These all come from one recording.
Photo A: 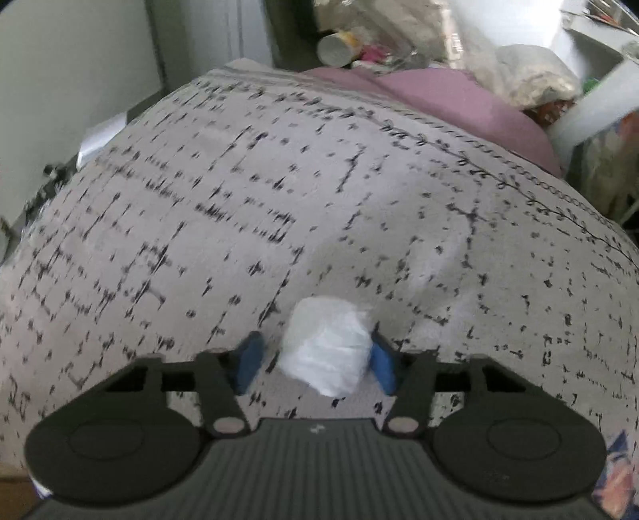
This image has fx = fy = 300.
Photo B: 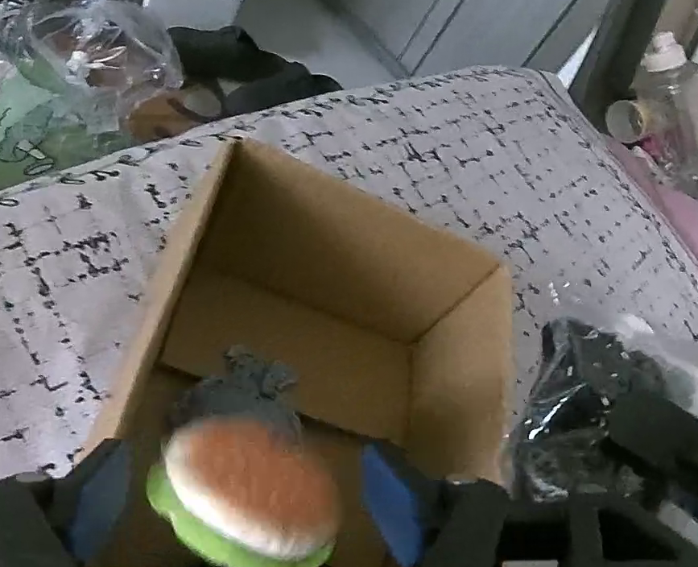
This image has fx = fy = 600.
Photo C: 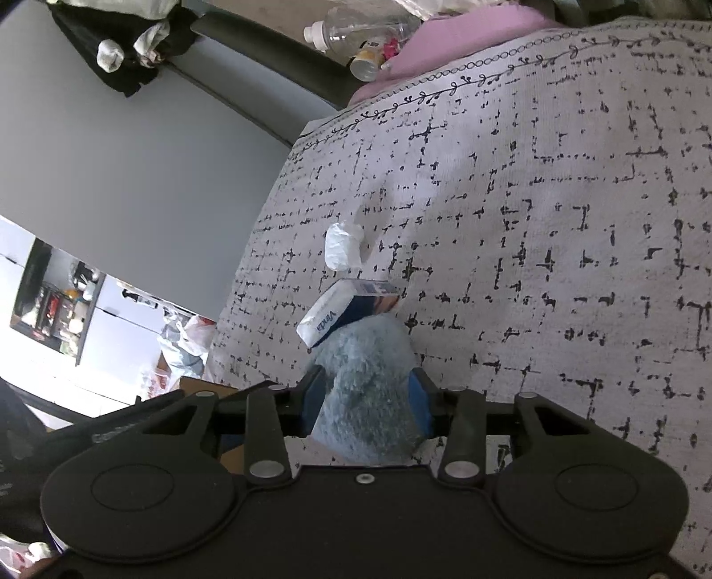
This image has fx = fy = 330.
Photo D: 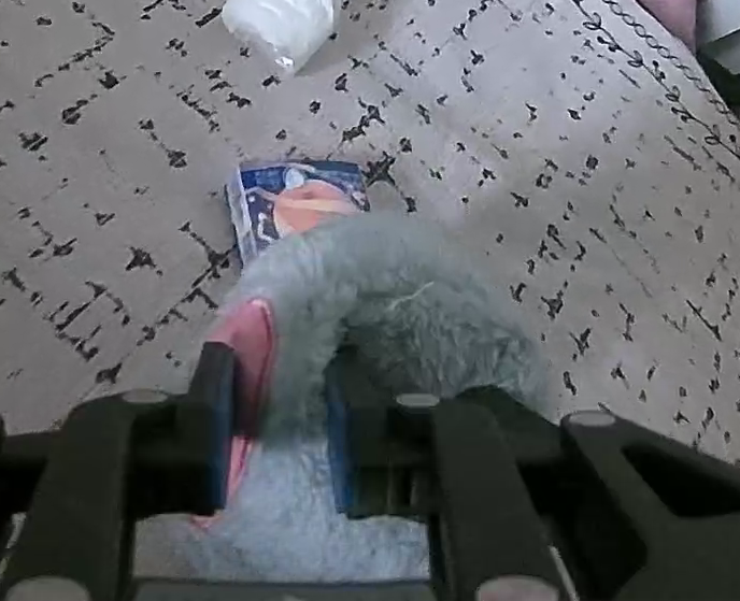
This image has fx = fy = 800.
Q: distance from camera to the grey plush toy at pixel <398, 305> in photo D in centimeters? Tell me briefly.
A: Depth: 15.6 cm.
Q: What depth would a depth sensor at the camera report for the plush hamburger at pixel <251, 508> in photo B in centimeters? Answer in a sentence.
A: The camera is 12.3 cm from the plush hamburger at pixel <251, 508> in photo B.
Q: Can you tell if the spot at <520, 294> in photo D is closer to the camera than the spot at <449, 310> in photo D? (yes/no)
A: No.
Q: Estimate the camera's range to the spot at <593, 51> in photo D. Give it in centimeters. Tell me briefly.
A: Depth: 44.7 cm.
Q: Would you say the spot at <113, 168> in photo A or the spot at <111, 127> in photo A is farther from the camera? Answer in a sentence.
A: The farther one is the spot at <111, 127> in photo A.
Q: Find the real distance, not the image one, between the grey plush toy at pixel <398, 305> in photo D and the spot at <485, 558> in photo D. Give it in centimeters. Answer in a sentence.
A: They're about 8.8 cm apart.
